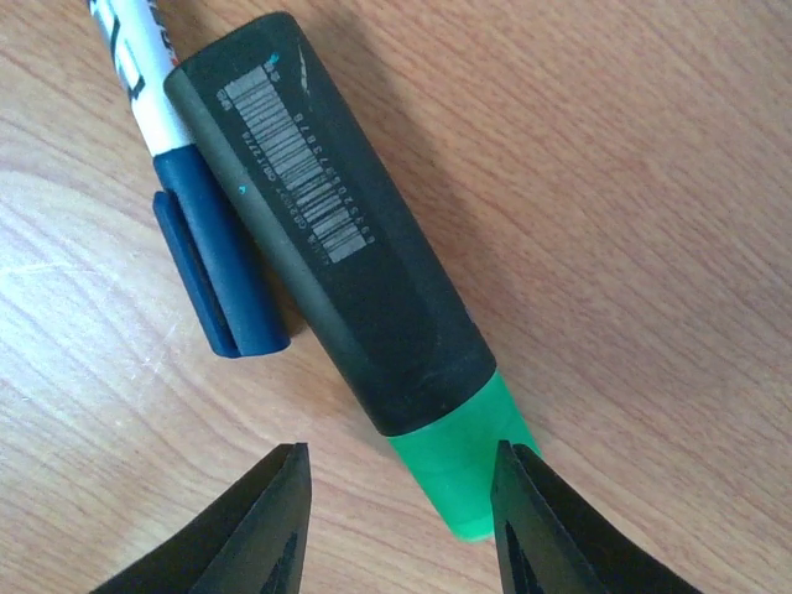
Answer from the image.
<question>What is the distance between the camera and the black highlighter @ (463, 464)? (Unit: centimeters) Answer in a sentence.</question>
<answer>In this image, the depth of the black highlighter @ (463, 464) is roughly 9.6 cm.</answer>
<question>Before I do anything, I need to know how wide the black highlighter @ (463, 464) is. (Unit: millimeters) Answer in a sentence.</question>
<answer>Edge to edge, the black highlighter @ (463, 464) spans 26 mm.</answer>
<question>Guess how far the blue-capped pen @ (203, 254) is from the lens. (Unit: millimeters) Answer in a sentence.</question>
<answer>The camera sees the blue-capped pen @ (203, 254) at a depth of 87 mm.</answer>
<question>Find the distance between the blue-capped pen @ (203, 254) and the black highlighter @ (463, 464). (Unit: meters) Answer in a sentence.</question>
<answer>From the blue-capped pen @ (203, 254) to the black highlighter @ (463, 464) it is 0.064 m.</answer>
